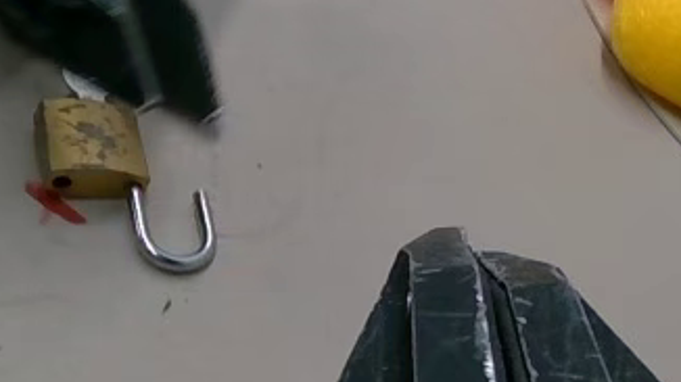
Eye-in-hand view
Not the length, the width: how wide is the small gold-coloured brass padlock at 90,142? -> 0.025 m
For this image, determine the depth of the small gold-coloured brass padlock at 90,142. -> 0.200 m
